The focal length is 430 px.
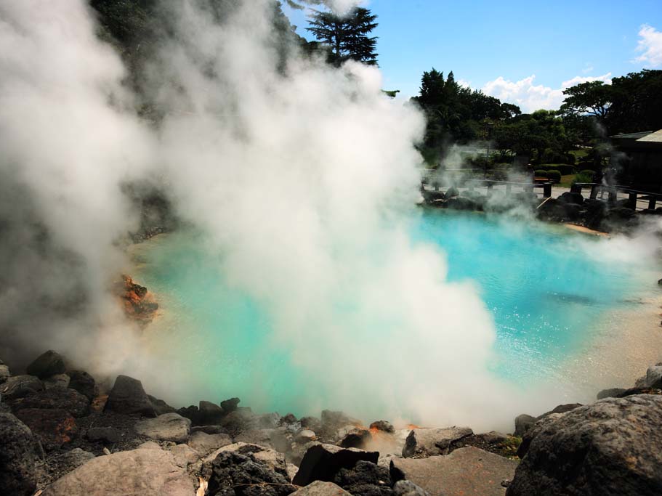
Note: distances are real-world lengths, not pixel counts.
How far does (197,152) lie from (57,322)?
652cm

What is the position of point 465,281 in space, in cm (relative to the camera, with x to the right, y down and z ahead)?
(400, 99, 1271)

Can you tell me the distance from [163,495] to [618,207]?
67.0 feet

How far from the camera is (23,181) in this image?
674 centimetres

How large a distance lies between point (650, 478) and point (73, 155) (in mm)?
8035

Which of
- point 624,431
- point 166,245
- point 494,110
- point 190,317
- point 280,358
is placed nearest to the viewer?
point 624,431

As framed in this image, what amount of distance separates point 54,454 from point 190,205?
36.8 feet

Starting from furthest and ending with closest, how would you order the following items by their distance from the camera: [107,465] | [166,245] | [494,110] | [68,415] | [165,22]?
[494,110] > [166,245] > [165,22] > [68,415] > [107,465]

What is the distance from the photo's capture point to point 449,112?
4344cm

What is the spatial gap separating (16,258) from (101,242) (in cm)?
156

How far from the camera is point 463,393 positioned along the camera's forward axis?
7.19 meters

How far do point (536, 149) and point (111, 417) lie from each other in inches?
1624

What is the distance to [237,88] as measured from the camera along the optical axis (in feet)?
37.4

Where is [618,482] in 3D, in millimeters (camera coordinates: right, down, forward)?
(1618, 1322, 2388)

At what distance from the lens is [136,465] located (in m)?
3.62

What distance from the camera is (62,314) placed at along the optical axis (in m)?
7.44

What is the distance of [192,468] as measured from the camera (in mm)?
4202

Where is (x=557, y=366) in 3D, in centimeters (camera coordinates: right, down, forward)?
(428, 223, 803)

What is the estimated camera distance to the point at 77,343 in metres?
7.33

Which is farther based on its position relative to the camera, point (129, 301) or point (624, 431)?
point (129, 301)

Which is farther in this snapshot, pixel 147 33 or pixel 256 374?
pixel 147 33

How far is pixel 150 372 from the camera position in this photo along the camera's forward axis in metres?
7.45

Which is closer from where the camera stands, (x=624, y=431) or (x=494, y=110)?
(x=624, y=431)
